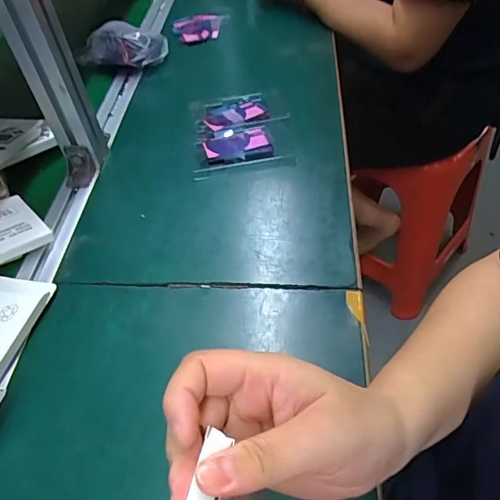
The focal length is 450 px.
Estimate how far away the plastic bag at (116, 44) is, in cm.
71.7
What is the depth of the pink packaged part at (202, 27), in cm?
79.1
